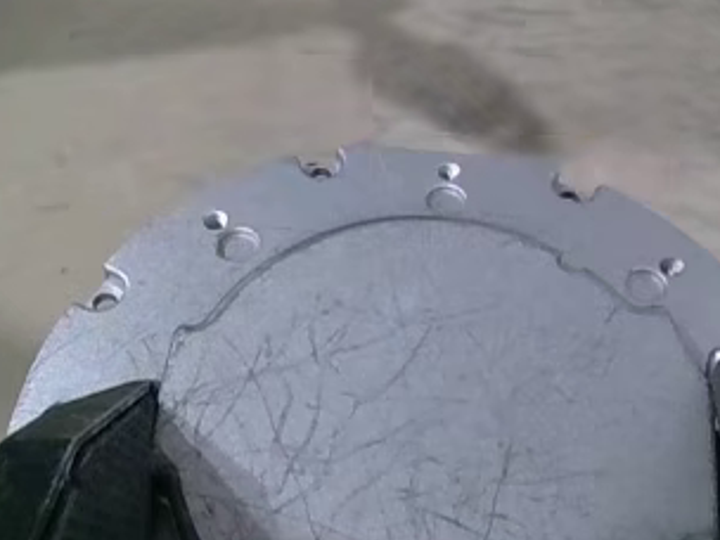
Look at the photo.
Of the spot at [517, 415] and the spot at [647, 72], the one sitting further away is the spot at [647, 72].
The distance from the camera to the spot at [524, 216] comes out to 11.7 centimetres.
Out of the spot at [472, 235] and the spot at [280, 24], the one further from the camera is the spot at [280, 24].
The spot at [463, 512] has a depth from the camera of 9.2 centimetres.
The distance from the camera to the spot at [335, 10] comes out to 27.4 centimetres.
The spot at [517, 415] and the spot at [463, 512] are 1.3 centimetres apart.
